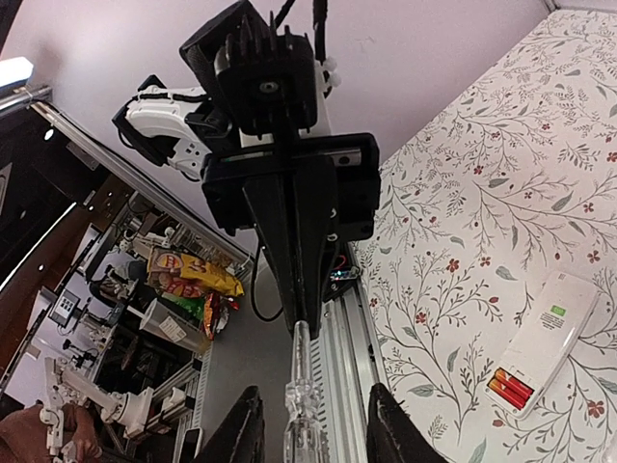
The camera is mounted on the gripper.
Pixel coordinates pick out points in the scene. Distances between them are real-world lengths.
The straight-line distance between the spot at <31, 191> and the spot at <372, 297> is 481.0 centimetres.
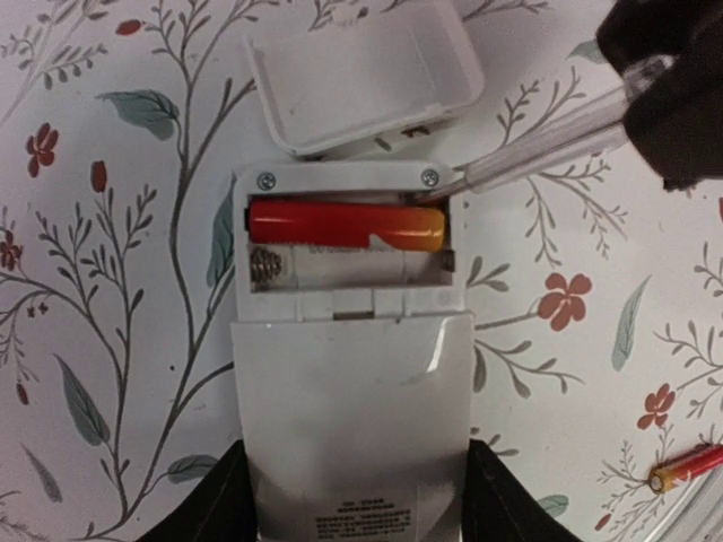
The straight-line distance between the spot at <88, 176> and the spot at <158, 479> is 9.5 centimetres.
